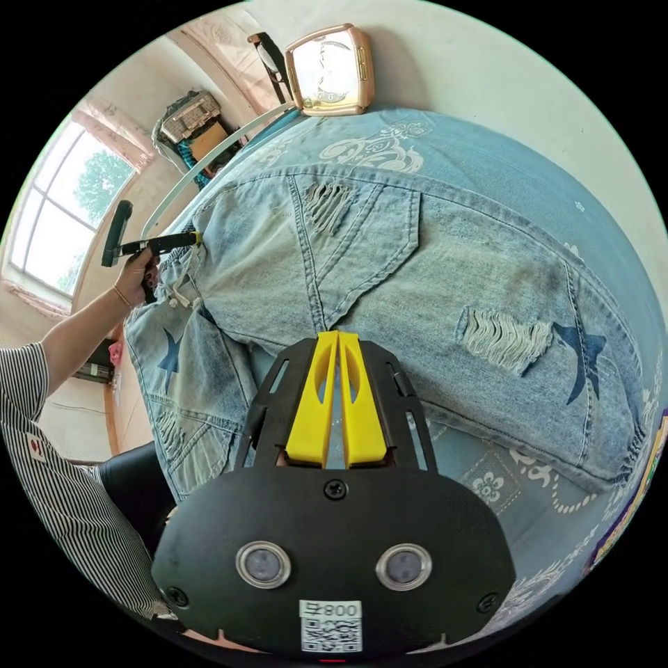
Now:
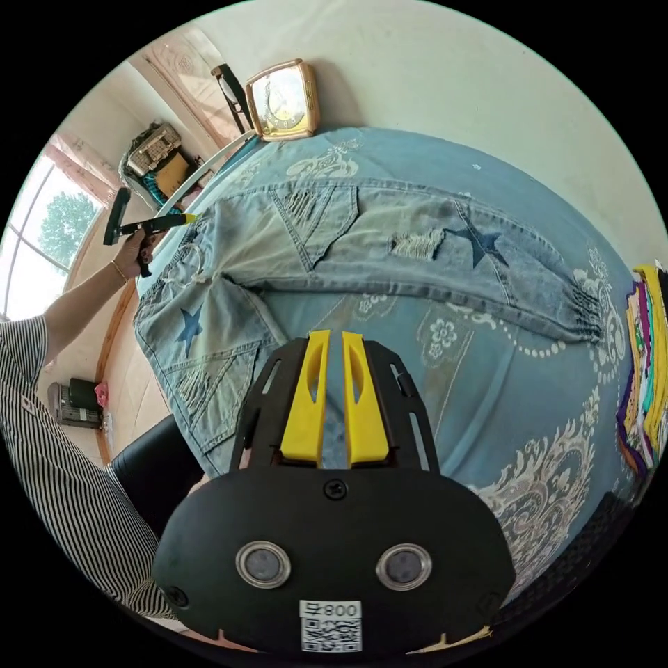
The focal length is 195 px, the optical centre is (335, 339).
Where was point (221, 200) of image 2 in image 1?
[229, 187]
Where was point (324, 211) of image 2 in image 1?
[361, 228]
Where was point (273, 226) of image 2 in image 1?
[282, 236]
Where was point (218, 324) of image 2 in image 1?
[193, 377]
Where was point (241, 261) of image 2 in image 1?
[230, 290]
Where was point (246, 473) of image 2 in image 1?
on the gripper
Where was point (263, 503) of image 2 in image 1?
on the gripper
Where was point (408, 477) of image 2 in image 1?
on the gripper
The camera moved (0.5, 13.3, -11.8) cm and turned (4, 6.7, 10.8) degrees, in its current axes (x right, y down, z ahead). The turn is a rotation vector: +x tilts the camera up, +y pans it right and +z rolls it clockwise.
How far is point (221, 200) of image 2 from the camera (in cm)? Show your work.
Same point in image 1: (229, 187)
Lens distortion: too large to triangulate
Depth ≈ 43.2 cm
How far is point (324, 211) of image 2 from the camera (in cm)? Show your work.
Same point in image 1: (361, 228)
Lens distortion: too large to triangulate
Depth ≈ 35.2 cm
